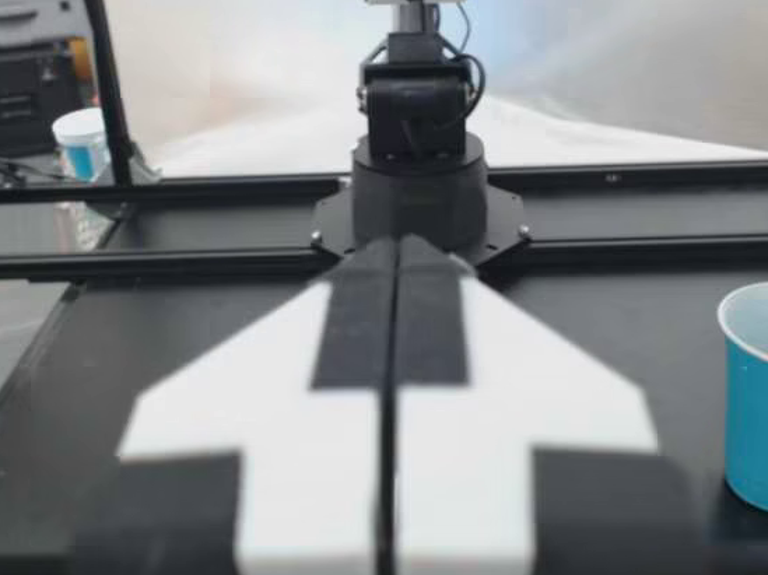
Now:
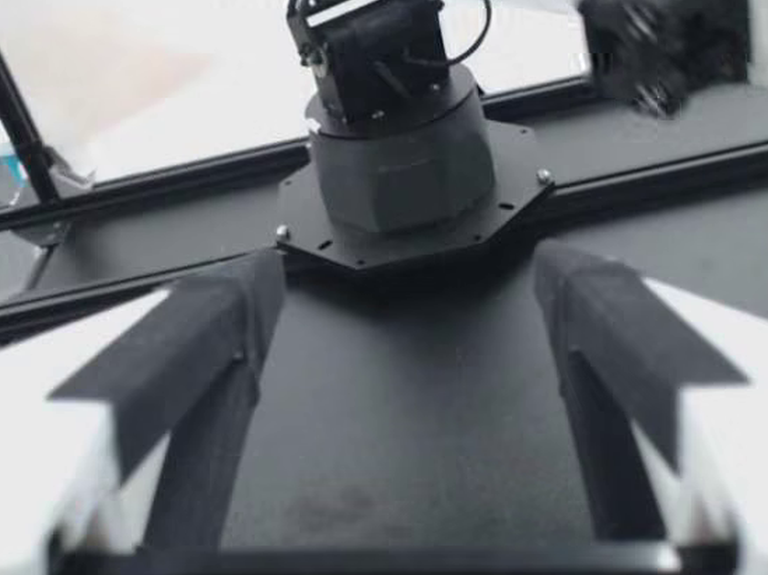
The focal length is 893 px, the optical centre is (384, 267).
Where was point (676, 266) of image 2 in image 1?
[611, 311]
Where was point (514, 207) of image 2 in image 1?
[497, 249]
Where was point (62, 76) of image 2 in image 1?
[154, 87]
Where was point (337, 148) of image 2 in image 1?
[372, 180]
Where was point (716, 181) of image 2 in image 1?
[654, 259]
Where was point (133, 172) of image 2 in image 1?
[193, 175]
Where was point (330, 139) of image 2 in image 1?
[368, 171]
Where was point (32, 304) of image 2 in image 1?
[107, 257]
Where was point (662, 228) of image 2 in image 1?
[606, 284]
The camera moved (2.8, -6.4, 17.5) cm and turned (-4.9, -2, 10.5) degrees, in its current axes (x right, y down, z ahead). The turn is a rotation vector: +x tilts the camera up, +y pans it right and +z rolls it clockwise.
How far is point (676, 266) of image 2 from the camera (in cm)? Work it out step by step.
In image 1: (611, 311)
Lens distortion: small
Without the rotation = (611, 311) rotated by (4.9, 2, -10.5) degrees = (642, 190)
Disparity in y = 190 - 266 = -76 px
Pixels from centre = 190 - 267 = -77 px
Depth = (focal length · move down - pixels from centre · move ahead) / disparity = (893 · (-6.4) - (-77) · 17.5) / (-76) = (-5715.2 - (-1347.5)) / (-76) = -4367.7 / (-76) = 57.5 cm
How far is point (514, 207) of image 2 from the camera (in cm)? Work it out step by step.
In image 1: (497, 249)
Lens distortion: small
Without the rotation = (497, 249) rotated by (4.9, 2, -10.5) degrees = (517, 149)
Disparity in y = 149 - 207 = -58 px
Pixels from centre = 149 - 267 = -118 px
Depth = (focal length · move down - pixels from centre · move ahead) / disparity = (893 · (-6.4) - (-118) · 17.5) / (-58) = (-5715.2 - (-2065)) / (-58) = -3650.2 / (-58) = 62.9 cm
